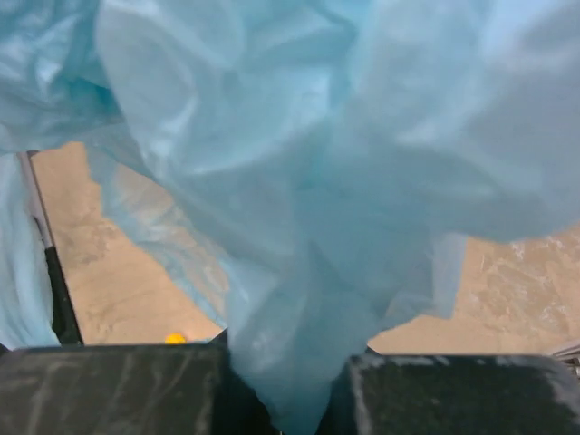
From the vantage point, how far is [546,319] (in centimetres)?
35.8

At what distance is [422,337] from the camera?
378 millimetres

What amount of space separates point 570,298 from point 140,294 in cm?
45.8

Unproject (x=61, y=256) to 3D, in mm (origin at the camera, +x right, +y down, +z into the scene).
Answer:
(-310, 53, 532)

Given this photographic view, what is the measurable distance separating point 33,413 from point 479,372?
0.036 metres

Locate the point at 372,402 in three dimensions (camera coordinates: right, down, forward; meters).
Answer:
(0.006, 0.015, 0.030)

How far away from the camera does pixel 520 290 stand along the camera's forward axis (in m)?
0.374

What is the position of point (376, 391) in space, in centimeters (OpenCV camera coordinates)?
(0.7, 1.4, 3.1)

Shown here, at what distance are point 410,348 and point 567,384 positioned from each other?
1.232 feet

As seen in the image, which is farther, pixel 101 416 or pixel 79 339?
pixel 79 339

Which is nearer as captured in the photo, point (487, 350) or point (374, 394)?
point (374, 394)

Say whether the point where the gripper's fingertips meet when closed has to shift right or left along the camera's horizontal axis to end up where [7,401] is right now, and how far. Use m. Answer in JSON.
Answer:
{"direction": "left", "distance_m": 0.022}

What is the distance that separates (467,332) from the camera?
1.215 ft

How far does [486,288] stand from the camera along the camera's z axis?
1.257 ft

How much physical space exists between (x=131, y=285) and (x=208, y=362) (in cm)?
49.5

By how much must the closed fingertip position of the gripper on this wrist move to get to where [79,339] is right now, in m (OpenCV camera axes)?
(-0.253, 0.118, 0.321)

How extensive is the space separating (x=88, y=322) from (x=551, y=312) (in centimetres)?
50.6

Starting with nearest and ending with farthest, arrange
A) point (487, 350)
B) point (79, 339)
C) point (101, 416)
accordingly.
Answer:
point (101, 416) → point (487, 350) → point (79, 339)

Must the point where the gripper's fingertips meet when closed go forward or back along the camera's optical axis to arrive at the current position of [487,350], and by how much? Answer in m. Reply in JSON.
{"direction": "forward", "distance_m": 0.212}

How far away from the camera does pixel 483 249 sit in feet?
1.310

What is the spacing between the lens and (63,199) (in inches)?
22.73

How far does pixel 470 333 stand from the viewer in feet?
1.210

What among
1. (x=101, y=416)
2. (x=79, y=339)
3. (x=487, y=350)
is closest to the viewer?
(x=101, y=416)

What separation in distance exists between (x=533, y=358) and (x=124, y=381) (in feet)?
0.111

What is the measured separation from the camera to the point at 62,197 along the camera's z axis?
580 mm

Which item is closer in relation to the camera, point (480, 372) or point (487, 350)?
point (480, 372)

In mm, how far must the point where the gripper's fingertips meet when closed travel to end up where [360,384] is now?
117
